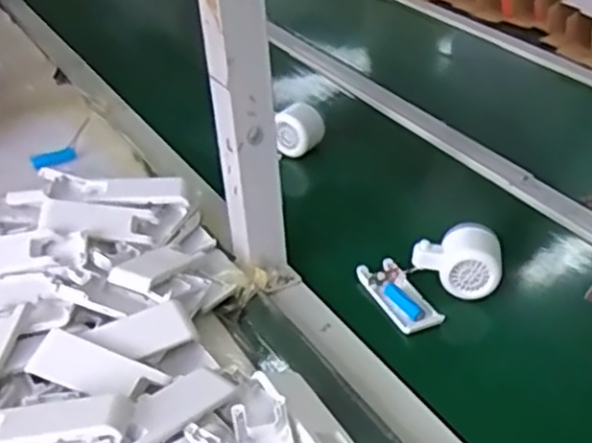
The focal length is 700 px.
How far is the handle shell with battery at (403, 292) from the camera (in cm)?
66.5
